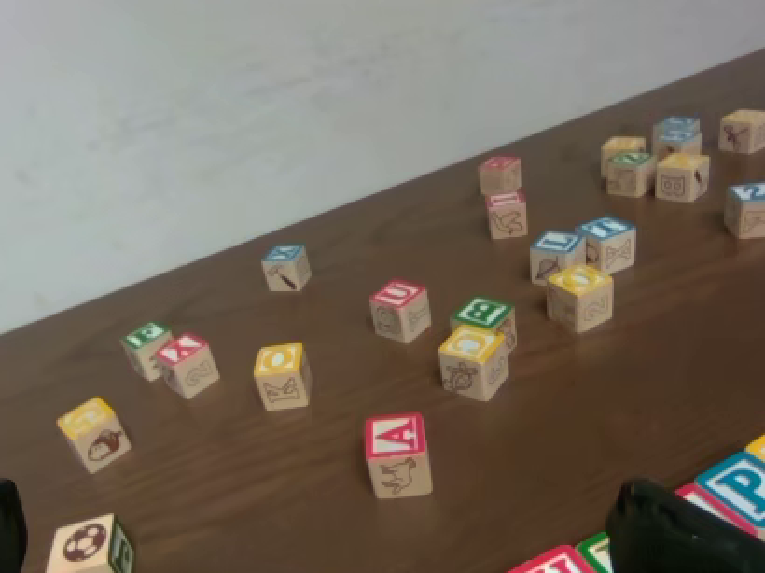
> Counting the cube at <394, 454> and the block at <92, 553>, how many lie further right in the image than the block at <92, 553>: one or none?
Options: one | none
one
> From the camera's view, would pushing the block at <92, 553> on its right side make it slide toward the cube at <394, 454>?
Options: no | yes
no
